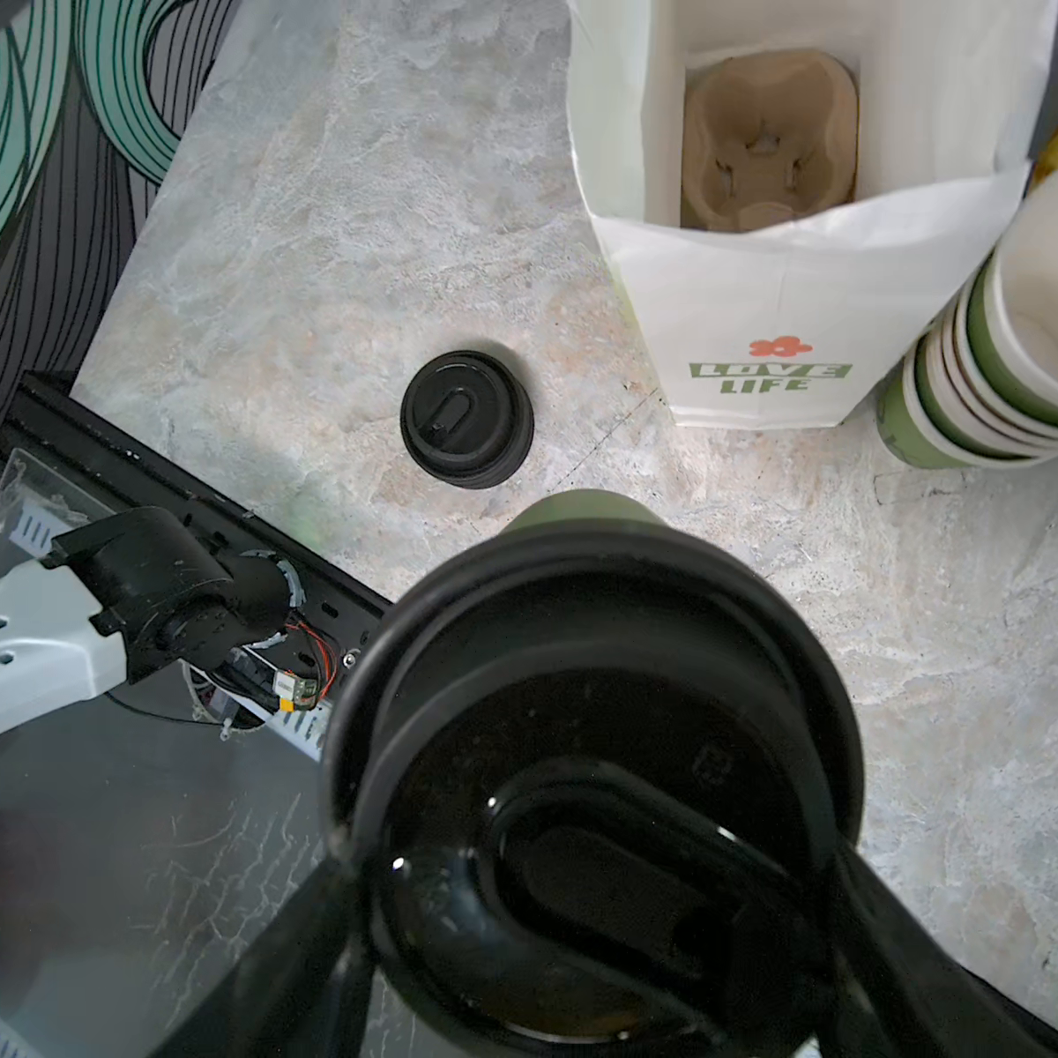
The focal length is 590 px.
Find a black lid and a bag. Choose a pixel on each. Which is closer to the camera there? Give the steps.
Black lid: pixel (468, 420), depth ~ 40.5 cm
Bag: pixel (779, 314), depth ~ 21.7 cm
Depths: 21.7 < 40.5
Closer: bag
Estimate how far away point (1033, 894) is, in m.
0.37
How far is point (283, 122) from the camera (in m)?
0.49
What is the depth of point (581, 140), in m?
0.19
